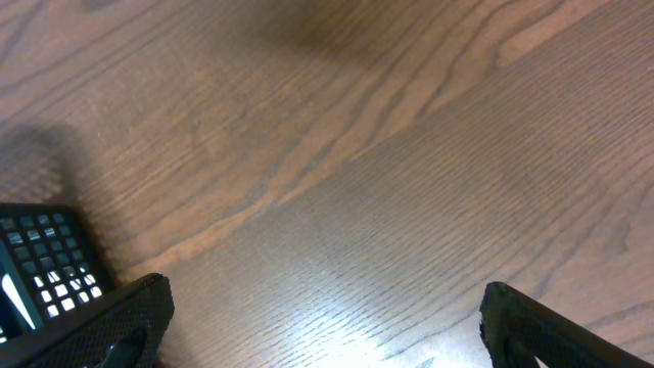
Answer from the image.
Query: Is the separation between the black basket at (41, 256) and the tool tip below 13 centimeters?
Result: No.
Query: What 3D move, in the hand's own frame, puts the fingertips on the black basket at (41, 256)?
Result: Left by 22.0 centimeters / down by 8.6 centimeters / forward by 13.4 centimeters.
